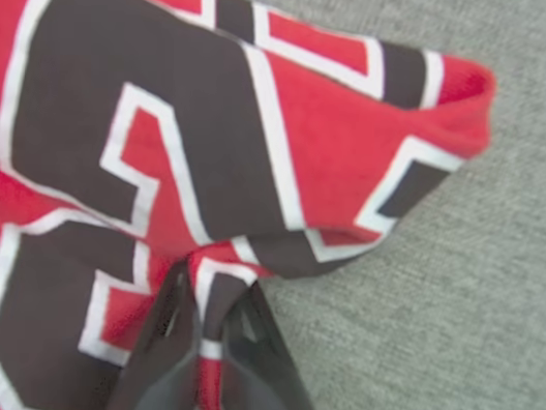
(1) In this picture, how far from the camera is the spot at (259,29)? A rough figure will do.
Solution: about 0.09 m
(2) how far is the spot at (187,49) from the spot at (472,306) in real life
A rough figure will do.
Solution: about 0.07 m
(3) What's the as-the-crow-flies distance from the spot at (499,379) to the spot at (259,29)? A rough figure will do.
Solution: about 0.07 m
(4) what is distance of the spot at (187,49) to the camera
A rough figure will do.
Solution: about 0.08 m
(5) camera to the spot at (472,306) distance pls
A rough figure will do.
Solution: about 0.09 m
